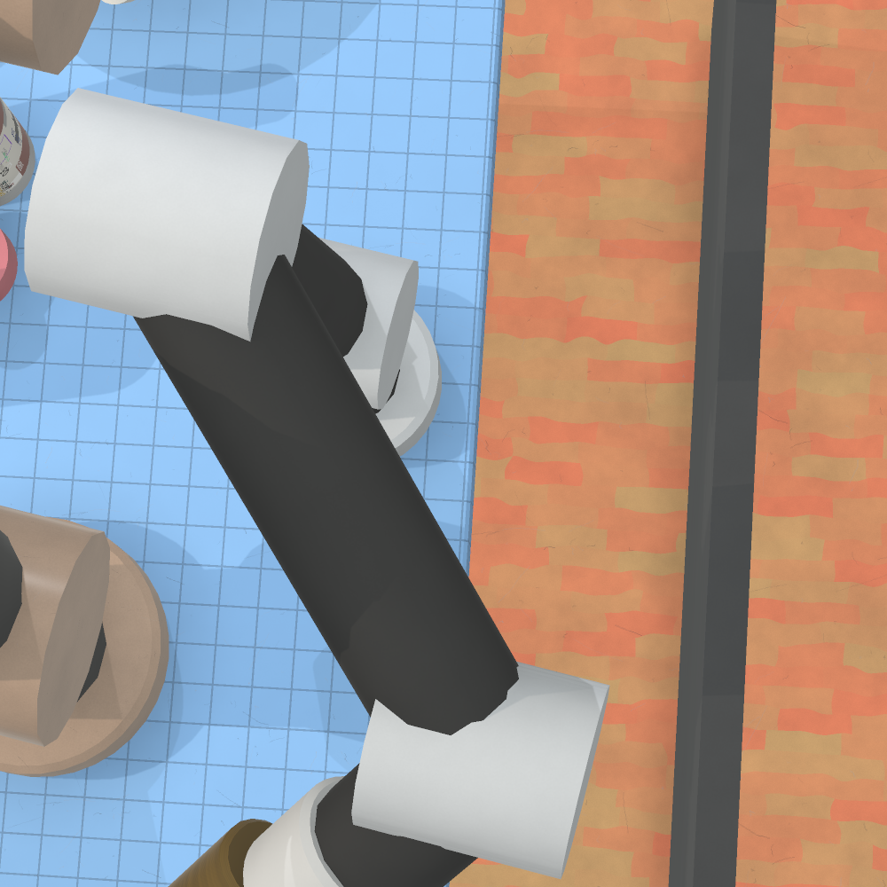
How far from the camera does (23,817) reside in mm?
1476

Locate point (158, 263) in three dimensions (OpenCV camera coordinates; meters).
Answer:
(-0.096, -0.061, 0.947)

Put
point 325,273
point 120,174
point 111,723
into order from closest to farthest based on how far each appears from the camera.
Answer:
point 120,174
point 325,273
point 111,723

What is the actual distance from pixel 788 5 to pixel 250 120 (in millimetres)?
1065

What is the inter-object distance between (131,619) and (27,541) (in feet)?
0.629

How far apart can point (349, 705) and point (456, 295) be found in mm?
227

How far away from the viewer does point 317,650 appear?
1.481 m

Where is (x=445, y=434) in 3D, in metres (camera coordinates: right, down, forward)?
(0.001, -0.005, 1.496)

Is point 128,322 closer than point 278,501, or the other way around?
point 278,501

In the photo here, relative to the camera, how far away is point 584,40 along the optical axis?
2.500m

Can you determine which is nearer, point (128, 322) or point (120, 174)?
point (120, 174)

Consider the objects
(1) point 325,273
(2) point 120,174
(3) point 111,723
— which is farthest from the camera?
(3) point 111,723

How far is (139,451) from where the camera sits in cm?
150.6

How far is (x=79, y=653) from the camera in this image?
1.317 metres

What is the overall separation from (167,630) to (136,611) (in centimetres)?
3.1

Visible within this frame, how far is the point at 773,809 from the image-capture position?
2373mm

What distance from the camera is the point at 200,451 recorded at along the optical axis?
1.504 metres

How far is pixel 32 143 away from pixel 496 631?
60.8 cm

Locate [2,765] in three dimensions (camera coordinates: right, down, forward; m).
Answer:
(-0.227, 0.166, 1.447)

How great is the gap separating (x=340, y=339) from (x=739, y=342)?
0.725ft

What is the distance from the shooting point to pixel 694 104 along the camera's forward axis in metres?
2.484

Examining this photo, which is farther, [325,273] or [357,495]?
[325,273]

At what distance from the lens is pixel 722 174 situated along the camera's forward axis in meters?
1.538
